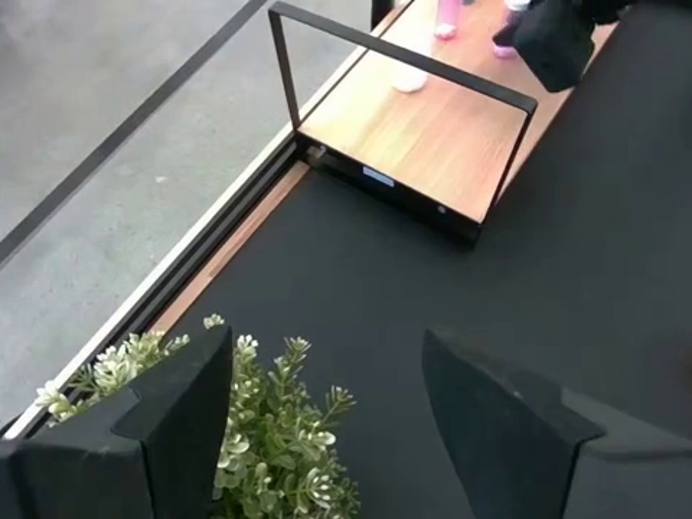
| the potted plant in-plane TCP correction | Left: 1.3 centimeters and down: 11.5 centimeters |
| the potted plant depth from viewpoint | 22.3 centimeters |
